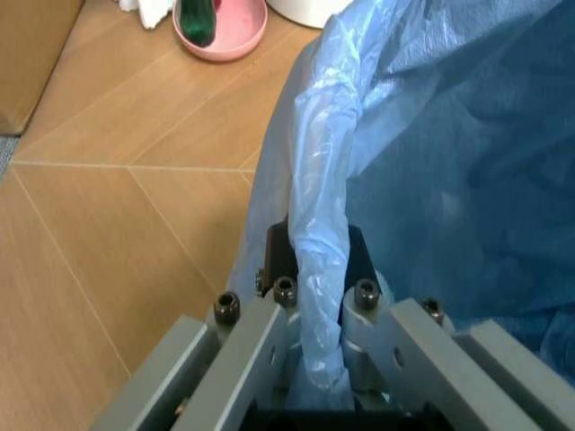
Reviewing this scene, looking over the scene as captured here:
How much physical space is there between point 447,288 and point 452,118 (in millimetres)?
111

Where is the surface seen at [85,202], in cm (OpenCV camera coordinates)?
(-32.8, -1.8, 47.6)

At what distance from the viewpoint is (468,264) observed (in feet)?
0.763

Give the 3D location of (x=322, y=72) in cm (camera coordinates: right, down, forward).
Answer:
(1.4, -4.1, 10.9)

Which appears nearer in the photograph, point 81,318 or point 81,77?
point 81,318

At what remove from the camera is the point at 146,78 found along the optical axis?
591 millimetres

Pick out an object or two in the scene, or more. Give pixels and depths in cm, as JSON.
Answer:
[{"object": "light blue bag", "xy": [431, 162], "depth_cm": 20.7}]

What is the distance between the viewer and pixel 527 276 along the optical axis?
8.40 inches

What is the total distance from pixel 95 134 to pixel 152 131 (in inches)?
3.91

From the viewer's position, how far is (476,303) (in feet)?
0.770

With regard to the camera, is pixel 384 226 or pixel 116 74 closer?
pixel 384 226

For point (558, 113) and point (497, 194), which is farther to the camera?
point (497, 194)

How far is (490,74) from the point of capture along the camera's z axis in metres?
0.170

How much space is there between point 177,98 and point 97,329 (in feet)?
1.137

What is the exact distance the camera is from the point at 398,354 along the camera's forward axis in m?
0.080

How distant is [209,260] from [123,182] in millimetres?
189

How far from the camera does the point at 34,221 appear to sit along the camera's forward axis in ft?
1.495

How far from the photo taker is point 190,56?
62.6cm
